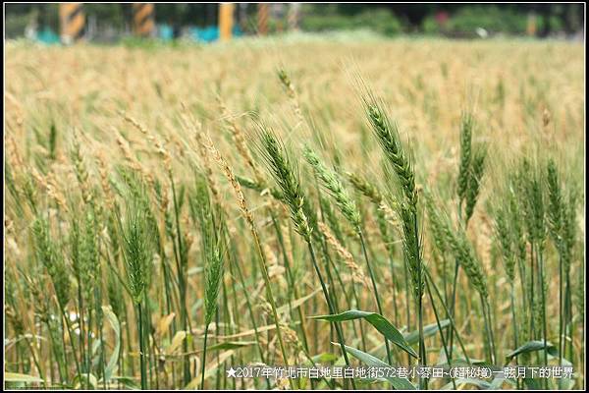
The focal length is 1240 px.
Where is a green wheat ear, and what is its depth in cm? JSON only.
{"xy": [209, 246], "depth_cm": 125.5}
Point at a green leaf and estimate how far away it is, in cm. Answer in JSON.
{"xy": [375, 323], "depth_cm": 117.9}
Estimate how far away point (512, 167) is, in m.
1.46
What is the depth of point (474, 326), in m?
1.68
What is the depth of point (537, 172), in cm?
140.5
